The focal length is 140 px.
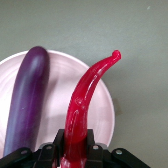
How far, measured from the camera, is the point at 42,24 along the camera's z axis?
0.656 ft

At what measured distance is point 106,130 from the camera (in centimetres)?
20.5

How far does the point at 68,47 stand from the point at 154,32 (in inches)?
5.17

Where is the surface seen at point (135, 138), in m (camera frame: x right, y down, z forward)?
(0.086, 0.092, 0.225)

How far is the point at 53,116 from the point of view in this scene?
21.4 cm

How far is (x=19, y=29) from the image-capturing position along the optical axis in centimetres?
20.0

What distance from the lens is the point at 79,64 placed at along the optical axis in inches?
7.49

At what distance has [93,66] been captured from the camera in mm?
148

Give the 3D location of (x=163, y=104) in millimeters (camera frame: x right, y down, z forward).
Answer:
(129, 33, 218)

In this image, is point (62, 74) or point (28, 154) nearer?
point (28, 154)

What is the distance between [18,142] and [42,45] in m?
0.14

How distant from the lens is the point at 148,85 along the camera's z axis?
214mm

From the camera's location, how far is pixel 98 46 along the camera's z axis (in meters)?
0.20

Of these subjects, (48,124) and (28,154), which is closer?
(28,154)

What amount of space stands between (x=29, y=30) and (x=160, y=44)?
199 mm

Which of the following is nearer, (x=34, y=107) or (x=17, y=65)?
(x=34, y=107)

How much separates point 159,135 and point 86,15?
22.5cm
